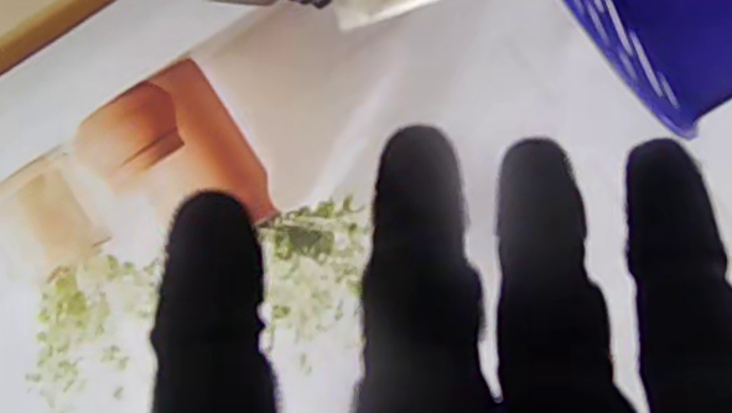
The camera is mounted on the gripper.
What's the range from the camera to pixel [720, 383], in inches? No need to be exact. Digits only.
3
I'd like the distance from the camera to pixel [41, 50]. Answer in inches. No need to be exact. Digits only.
17
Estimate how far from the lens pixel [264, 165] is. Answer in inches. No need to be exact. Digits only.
18
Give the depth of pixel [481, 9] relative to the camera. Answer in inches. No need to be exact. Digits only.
17
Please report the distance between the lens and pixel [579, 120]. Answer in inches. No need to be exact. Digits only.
17
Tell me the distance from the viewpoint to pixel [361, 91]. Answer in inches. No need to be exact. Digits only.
17
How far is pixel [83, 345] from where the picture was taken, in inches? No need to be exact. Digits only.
19
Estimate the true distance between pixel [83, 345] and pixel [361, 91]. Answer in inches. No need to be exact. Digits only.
10
